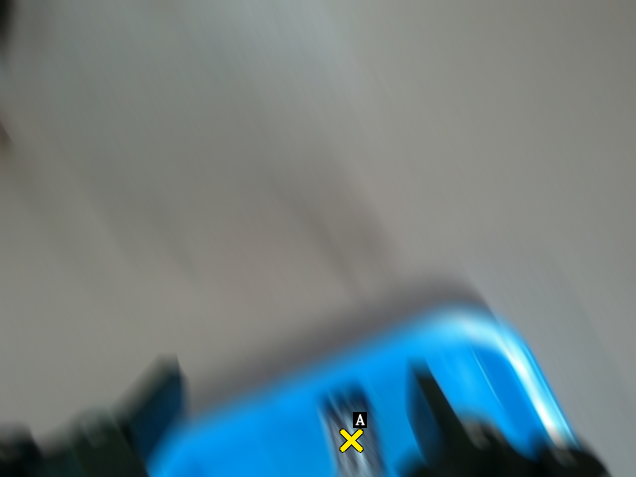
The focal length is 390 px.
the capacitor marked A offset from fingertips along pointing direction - 38 mm
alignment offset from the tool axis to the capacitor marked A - Right: 26 mm and down: 47 mm
